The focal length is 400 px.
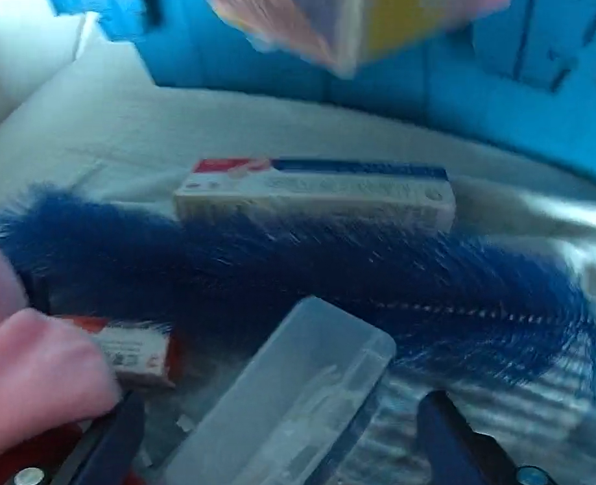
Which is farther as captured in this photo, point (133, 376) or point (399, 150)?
point (399, 150)

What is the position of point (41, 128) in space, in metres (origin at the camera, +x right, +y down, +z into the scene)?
(-0.254, -0.122, 0.330)

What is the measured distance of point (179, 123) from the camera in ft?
0.921

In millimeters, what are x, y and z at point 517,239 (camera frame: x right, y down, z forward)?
(110, -4, 179)

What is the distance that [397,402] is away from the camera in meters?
0.146

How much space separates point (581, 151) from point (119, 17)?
0.296 m

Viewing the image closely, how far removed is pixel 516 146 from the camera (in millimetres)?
218

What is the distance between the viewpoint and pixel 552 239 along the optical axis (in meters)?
0.177

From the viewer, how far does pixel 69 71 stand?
0.421 metres

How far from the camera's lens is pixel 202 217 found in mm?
190

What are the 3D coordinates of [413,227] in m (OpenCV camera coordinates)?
(0.051, -0.007, 0.173)

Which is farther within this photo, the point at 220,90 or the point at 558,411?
the point at 220,90

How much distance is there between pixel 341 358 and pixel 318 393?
0.012m

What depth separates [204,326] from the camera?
0.168m

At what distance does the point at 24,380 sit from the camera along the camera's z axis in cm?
7.8

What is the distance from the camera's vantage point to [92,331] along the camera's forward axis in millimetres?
164

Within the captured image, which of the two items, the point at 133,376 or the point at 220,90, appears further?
the point at 220,90

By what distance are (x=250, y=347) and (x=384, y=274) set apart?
6.4 cm

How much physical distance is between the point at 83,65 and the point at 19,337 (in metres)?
0.463

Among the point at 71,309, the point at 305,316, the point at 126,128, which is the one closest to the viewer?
the point at 305,316

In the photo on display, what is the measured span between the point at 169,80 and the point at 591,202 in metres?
0.327

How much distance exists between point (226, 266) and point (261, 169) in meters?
0.062

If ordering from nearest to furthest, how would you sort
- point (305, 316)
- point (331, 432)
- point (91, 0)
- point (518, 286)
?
point (331, 432)
point (305, 316)
point (518, 286)
point (91, 0)
